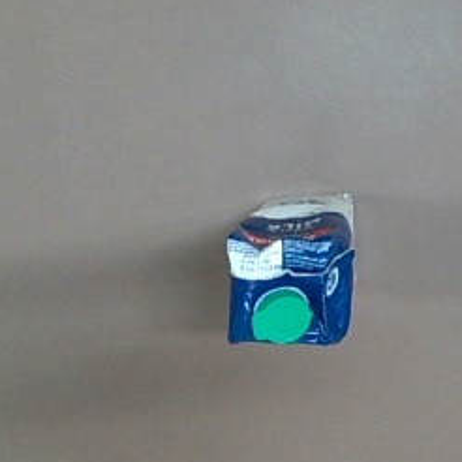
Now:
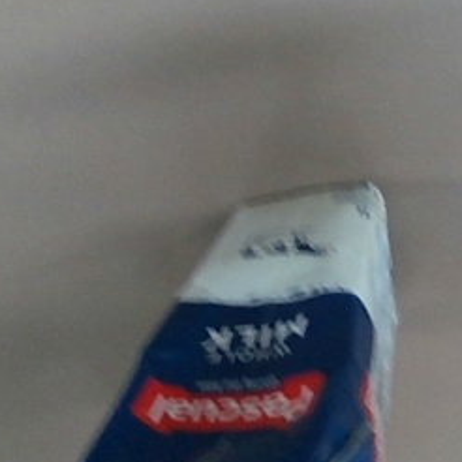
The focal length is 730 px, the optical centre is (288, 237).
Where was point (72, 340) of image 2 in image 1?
[144, 284]
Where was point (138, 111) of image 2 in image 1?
[214, 138]
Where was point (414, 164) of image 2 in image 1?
[371, 184]
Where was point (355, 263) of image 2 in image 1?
[341, 211]
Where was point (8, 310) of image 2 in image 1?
[105, 260]
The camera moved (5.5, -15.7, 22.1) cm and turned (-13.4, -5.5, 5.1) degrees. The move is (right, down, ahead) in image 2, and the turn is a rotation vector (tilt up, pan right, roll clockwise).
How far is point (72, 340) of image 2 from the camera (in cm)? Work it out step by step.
Same point in image 1: (144, 284)
Lens distortion: small
With the camera's turn undone = (144, 284) rotated by (13.4, 5.5, -5.1) degrees = (212, 122)
Disparity in y = 122 - 340 = -218 px
Pixels from centre = 122 - 237 = -115 px
Depth = (focal length × move down - pixels from centre × move ahead) / disparity = (730 × (-15.7) - (-115) × 22.1) / (-218) = (-11461 - (-2541.5)) / (-218) = -8919.5 / (-218) = 40.9 cm
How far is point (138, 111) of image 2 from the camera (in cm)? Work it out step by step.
Same point in image 1: (214, 138)
Lens distortion: small
With the camera's turn undone = (214, 138) rotated by (13.4, 5.5, -5.1) degrees = (265, -39)
Disparity in y = -39 - 111 = -150 px
Pixels from centre = -39 - 237 = -276 px
Depth = (focal length × move down - pixels from centre × move ahead) / disparity = (730 × (-15.7) - (-276) × 22.1) / (-150) = (-11461 - (-6099.6)) / (-150) = -5361.4 / (-150) = 35.7 cm
